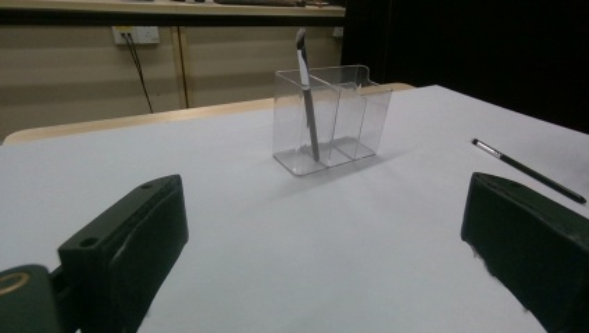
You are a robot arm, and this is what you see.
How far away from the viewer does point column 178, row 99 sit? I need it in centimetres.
Approx. 149.3 cm
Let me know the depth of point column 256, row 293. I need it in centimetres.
Approx. 20.5 cm
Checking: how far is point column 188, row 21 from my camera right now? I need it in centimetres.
Approx. 100.7 cm
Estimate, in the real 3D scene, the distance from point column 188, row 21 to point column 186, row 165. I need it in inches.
Approx. 34.0 in
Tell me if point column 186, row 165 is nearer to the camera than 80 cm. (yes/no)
Yes
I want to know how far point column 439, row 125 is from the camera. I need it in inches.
Approx. 19.4 in
